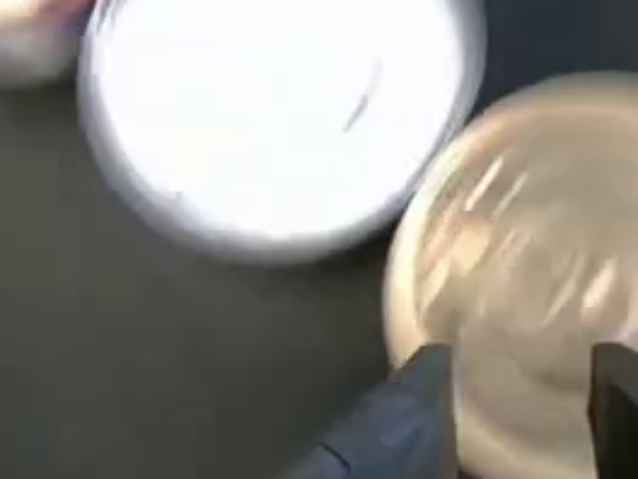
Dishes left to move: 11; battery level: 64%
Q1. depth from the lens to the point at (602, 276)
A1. 140 mm

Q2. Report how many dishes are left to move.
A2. 11 dishes

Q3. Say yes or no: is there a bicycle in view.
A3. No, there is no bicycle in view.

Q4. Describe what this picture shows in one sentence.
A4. A blurry close-up shows a bright white round object and a beige round object with shiny streaks on a dark surface, with dark gripper fingers at the bottom edge.

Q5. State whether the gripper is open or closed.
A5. Open

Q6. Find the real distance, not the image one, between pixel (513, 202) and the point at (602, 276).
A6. 22 mm

